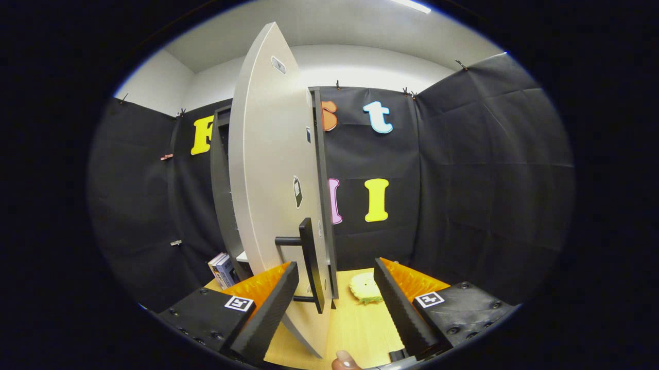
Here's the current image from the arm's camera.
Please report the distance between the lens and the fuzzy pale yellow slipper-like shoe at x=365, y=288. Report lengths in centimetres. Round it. It's roughly 63 cm from the lens.
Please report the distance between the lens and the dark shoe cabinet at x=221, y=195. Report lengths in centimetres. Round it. It's roughly 51 cm from the lens.
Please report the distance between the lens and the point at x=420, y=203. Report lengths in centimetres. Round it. It's roughly 105 cm from the lens.
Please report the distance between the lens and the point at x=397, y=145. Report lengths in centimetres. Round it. It's roughly 101 cm from the lens.
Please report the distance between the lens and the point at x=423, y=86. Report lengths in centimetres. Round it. It's roughly 97 cm from the lens.
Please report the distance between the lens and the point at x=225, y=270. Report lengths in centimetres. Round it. It's roughly 59 cm from the lens.
